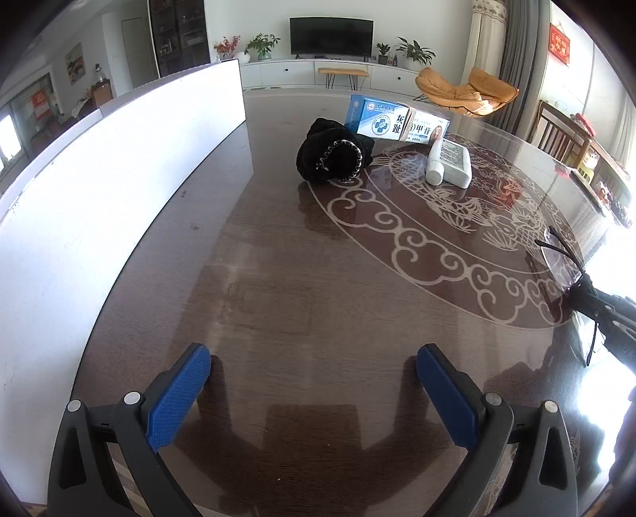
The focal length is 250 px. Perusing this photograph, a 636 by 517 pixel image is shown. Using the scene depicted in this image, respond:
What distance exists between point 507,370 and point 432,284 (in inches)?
2.92

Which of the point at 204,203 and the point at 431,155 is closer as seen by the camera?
the point at 204,203

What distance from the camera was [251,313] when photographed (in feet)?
0.419

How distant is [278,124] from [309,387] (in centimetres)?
31.0

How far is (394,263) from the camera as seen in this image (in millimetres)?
146

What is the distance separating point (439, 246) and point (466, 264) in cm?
2.3

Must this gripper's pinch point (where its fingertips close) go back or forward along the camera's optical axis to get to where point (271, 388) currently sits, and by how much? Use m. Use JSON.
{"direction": "back", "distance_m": 0.025}

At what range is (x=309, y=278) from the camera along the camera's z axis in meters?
0.140

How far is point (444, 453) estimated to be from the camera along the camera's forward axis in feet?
0.269

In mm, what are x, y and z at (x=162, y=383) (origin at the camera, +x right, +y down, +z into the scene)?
(-54, 39, 71)

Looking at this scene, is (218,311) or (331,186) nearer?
(218,311)

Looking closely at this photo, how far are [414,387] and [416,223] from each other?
0.382 ft

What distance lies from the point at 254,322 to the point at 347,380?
0.056 meters

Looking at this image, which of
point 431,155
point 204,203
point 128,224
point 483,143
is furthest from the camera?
point 483,143

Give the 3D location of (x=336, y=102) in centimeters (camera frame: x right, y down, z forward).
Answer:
(4.5, -30.5, 35.1)

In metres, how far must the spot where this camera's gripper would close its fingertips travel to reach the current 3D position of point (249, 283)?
0.047

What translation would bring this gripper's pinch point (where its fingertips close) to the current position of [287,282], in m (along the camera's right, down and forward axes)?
(-0.013, -0.031, 0.008)

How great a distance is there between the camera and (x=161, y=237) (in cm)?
16.2

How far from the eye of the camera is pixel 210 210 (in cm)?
17.7

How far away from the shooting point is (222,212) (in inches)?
6.90

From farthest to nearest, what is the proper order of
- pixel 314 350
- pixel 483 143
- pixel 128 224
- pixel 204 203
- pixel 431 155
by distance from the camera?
pixel 483 143
pixel 431 155
pixel 204 203
pixel 128 224
pixel 314 350

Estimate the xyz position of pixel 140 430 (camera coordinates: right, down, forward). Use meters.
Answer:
(-0.049, 0.044, 0.047)

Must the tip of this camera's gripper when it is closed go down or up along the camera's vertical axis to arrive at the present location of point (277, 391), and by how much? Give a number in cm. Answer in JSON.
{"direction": "down", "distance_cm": 1.9}

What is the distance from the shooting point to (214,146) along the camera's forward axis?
0.792 ft

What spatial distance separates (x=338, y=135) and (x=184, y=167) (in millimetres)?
151

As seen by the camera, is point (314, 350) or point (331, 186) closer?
point (314, 350)

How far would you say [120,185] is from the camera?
125 mm
